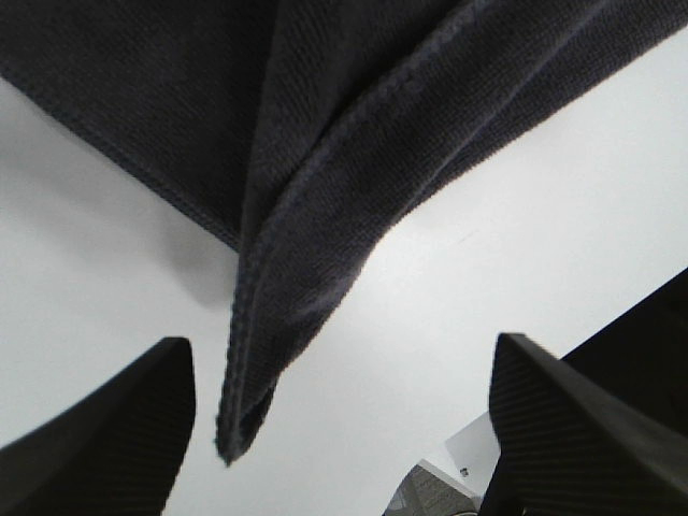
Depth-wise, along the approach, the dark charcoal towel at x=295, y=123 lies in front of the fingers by 2.5cm.
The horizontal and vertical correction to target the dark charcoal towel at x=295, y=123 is 1.1cm left and 5.3cm up.
